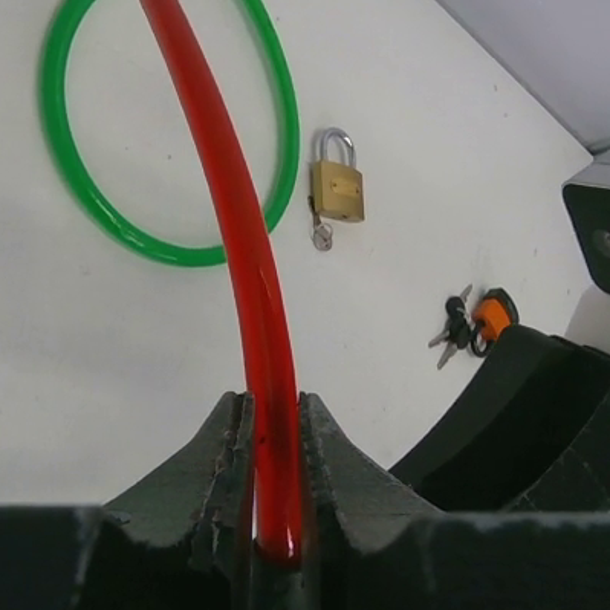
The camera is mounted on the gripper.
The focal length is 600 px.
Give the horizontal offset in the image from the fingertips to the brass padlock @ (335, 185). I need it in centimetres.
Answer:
4.0 centimetres right
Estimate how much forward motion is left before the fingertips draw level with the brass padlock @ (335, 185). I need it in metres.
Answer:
roughly 0.299 metres
